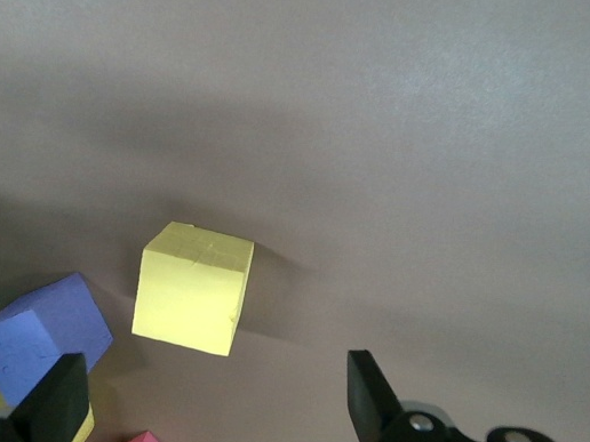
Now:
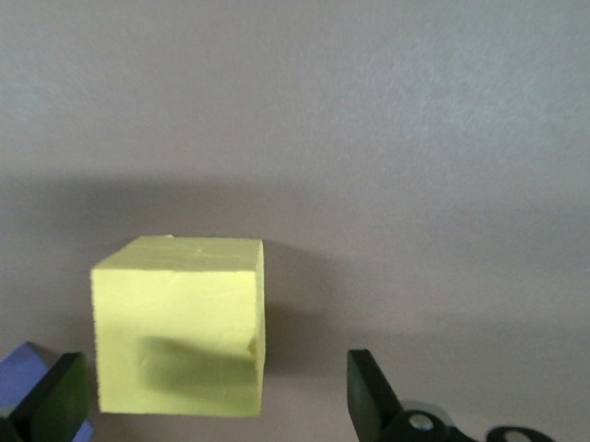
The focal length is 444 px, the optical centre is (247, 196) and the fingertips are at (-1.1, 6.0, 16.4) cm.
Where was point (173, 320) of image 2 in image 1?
[187, 290]
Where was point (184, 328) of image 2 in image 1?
[192, 297]
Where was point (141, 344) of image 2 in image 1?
[163, 300]
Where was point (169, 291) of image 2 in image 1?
[188, 273]
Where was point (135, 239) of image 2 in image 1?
[169, 223]
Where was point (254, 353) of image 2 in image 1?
[232, 321]
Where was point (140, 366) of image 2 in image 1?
[160, 312]
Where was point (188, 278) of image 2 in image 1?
[201, 267]
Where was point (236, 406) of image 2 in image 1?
[214, 347]
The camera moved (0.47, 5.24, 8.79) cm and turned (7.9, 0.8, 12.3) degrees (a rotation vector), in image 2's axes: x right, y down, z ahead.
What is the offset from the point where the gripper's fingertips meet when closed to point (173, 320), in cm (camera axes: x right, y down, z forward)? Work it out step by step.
Match in image 1: (187, 290)
Lens distortion: small
Corrected for the turn = (187, 290) rotated by (-7.9, -0.8, -12.3) degrees = (207, 368)
Disparity in y = 368 − 320 = 48 px
Pixels from centre = 368 − 196 = 172 px
Depth = (focal length × move down − pixels from centre × move ahead) ÷ disparity = (444 × 5.24 − 172 × 8.79) ÷ 48 = (2326.56 − 1511.88) ÷ 48 = 814.68 ÷ 48 = 17.0 cm
Right of the camera = (x − centre x) × depth ÷ focal length = (173 − 247) × 17.0 ÷ 444 = -2.8 cm
Down from the camera = (y − centre y) × depth ÷ focal length = (320 − 196) × 17.0 ÷ 444 = 4.7 cm
Offset = (right, down, depth) − fingertips = (-2.8, 4.7, 17.0) − (-1.1, 6.0, 16.4) = (-1.7, -1.3, 0.6) cm
If I closed now, would that point be between the fingertips? maybe
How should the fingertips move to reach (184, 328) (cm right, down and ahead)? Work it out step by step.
Match in image 1: (192, 297)
Lens distortion: small
Corrected for the turn = (192, 297) rotated by (-7.9, -0.8, -12.3) degrees = (214, 374)
Disparity in y = 374 − 328 = 46 px
Pixels from centre = 374 − 196 = 178 px
Depth = (focal length × move down − pixels from centre × move ahead) ÷ disparity = (444 × 5.24 − 178 × 8.79) ÷ 46 = (2326.56 − 1564.62) ÷ 46 = 761.94 ÷ 46 = 16.6 cm
Right of the camera = (x − centre x) × depth ÷ focal length = (184 − 247) × 16.6 ÷ 444 = -2.4 cm
Down from the camera = (y − centre y) × depth ÷ focal length = (328 − 196) × 16.6 ÷ 444 = 4.9 cm
Offset = (right, down, depth) − fingertips = (-2.4, 4.9, 16.6) − (-1.1, 6.0, 16.4) = (-1.3, -1.1, 0.2) cm
If I closed now, would that point be between the fingertips? yes
